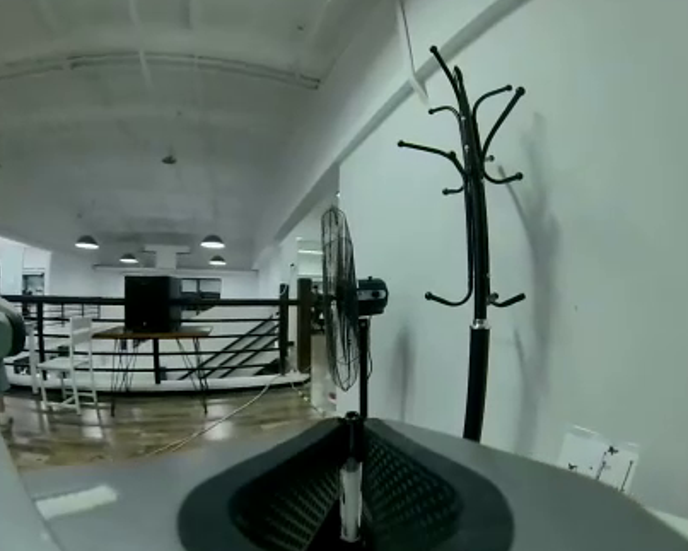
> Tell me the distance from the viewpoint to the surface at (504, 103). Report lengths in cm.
About 71.9 centimetres
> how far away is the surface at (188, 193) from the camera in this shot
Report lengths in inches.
About 188.4 inches
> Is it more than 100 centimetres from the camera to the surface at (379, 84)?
Yes
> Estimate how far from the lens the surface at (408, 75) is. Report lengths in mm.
About 1112 millimetres
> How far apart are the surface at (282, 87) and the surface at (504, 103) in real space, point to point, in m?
About 2.767 metres
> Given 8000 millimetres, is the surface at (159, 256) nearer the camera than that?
Yes
